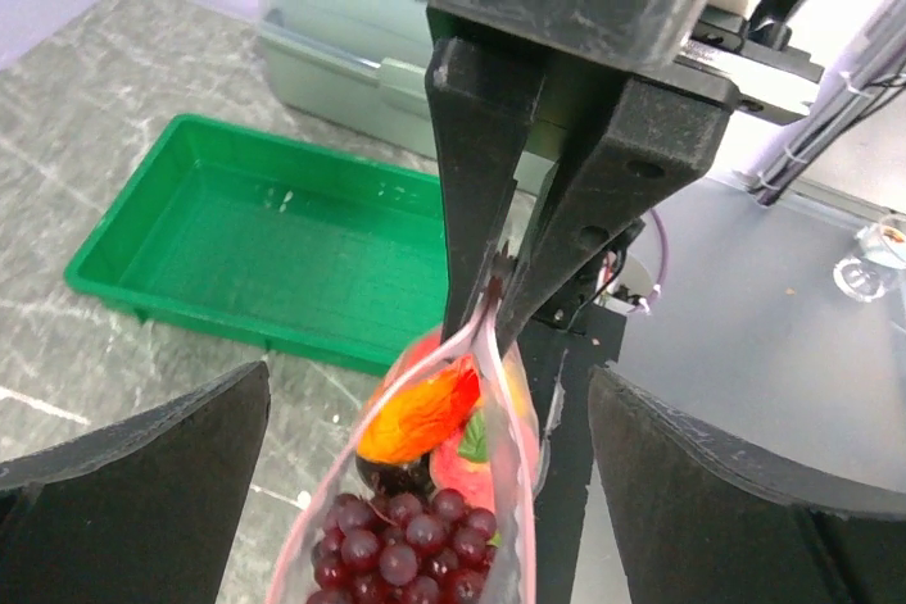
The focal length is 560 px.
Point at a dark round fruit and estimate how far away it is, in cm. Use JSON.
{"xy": [361, 541], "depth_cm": 29.5}
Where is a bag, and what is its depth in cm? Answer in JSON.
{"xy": [411, 537], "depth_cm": 29.9}
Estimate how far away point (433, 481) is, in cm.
35.0
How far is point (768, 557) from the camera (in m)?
0.07
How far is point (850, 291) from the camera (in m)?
0.74
